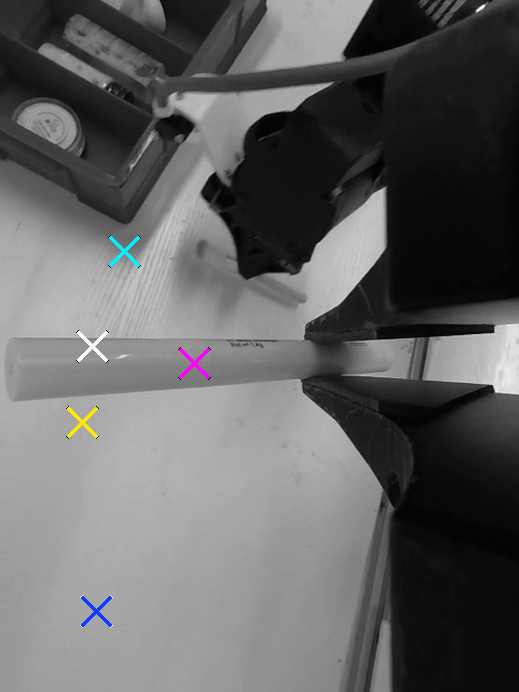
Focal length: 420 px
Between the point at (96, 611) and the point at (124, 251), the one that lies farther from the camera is the point at (124, 251).
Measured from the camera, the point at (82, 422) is 0.384 m away.
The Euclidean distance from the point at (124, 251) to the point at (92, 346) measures 0.348 m.
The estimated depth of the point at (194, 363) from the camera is 0.114 m.
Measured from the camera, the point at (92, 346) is 0.098 m away.
